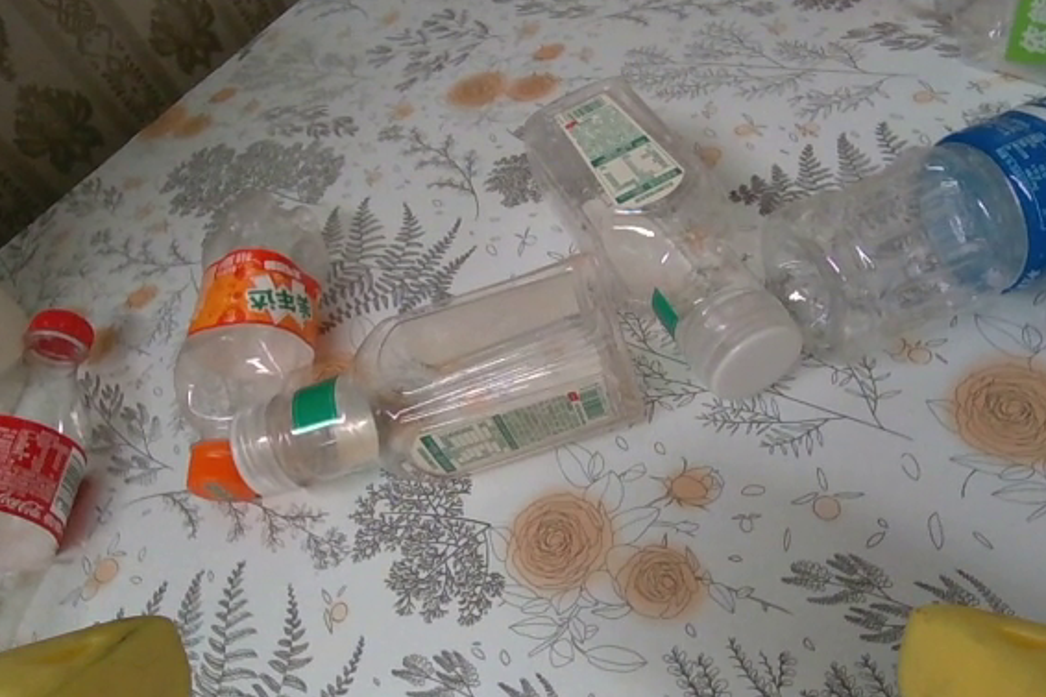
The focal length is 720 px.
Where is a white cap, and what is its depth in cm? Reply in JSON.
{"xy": [740, 342], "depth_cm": 25.5}
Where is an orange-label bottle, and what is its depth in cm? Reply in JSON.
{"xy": [255, 287], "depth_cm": 33.2}
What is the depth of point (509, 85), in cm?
47.2
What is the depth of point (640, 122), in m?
0.314
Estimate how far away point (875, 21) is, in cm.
41.0
